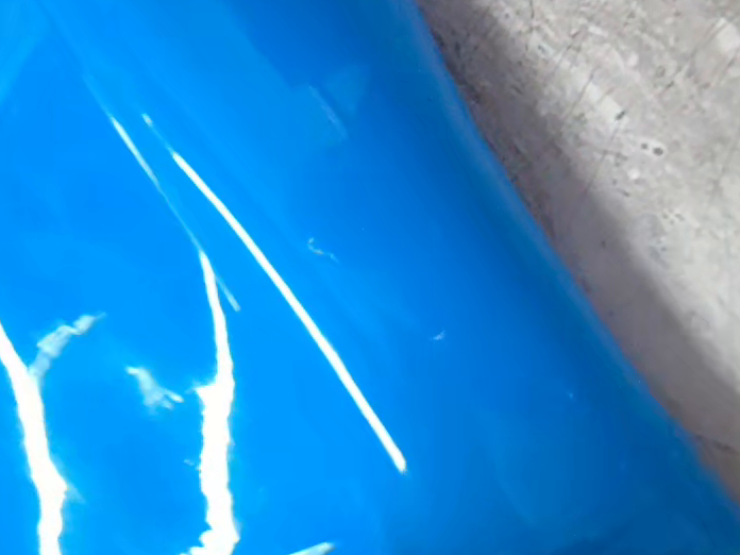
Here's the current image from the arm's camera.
1. distance from camera to the point at column 188, row 438? Reply in plain English.
Maybe 121 mm.
2. distance from camera to the point at column 15, row 212? Reply in plain English.
Maybe 139 mm.
3. distance from camera to the point at column 196, row 359? Reply in plain English.
Maybe 119 mm.
4. distance from camera to the point at column 253, row 254? Reply in plain English.
Maybe 109 mm.
5. distance from camera to the point at column 470, row 423? Reply in plain English.
Maybe 98 mm.
